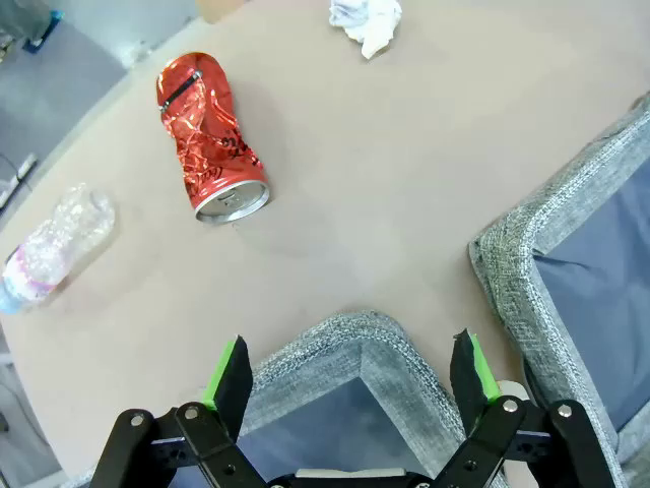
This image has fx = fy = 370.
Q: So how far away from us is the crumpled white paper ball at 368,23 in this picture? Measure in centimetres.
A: 25.1 centimetres.
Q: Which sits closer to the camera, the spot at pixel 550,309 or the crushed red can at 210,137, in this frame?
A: The spot at pixel 550,309.
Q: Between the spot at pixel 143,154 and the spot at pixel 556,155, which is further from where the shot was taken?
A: The spot at pixel 143,154.
